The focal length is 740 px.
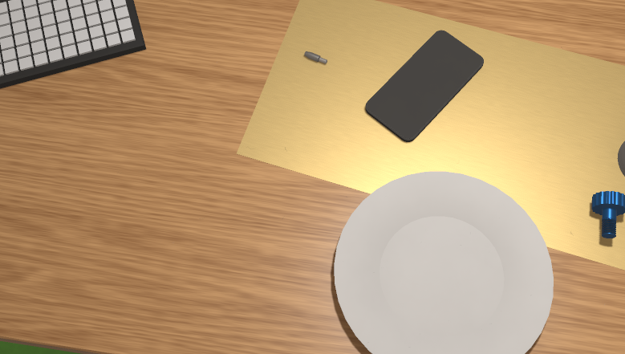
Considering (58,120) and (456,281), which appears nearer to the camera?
(456,281)

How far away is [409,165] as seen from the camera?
0.902 metres

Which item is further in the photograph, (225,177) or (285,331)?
(225,177)

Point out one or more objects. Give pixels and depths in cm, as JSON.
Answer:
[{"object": "plate", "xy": [443, 274], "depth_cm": 84.4}, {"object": "bolt", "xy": [609, 209], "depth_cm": 84.6}, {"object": "phone", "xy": [424, 86], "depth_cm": 93.6}]

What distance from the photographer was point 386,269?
0.848m

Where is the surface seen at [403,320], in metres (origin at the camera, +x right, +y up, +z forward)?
(0.101, -0.159, 0.825)

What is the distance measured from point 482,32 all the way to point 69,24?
1.777 ft

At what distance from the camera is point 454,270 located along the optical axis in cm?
84.6

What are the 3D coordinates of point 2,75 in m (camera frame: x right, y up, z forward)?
(-0.394, 0.130, 0.948)

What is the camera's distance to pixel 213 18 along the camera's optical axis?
0.993 m

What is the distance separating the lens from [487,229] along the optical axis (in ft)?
2.827

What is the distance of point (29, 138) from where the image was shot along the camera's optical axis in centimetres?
92.9

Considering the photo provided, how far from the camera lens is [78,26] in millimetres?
973

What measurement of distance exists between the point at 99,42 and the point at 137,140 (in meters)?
0.147

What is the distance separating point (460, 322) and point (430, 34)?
381 millimetres

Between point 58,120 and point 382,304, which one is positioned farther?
point 58,120

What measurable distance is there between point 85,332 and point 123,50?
1.187 feet

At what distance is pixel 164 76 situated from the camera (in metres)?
0.959
